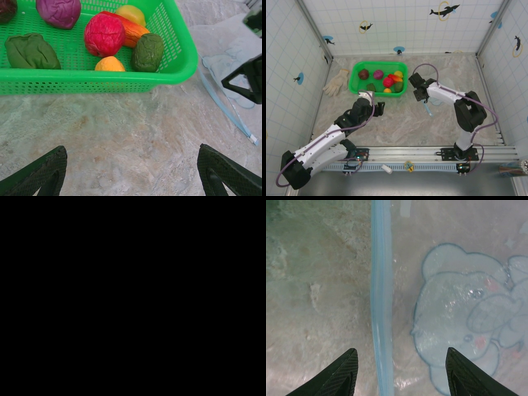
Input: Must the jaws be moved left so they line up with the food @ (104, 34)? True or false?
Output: True.
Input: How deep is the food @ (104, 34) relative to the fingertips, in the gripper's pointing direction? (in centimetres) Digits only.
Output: 20.8
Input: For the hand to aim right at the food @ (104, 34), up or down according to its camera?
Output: up
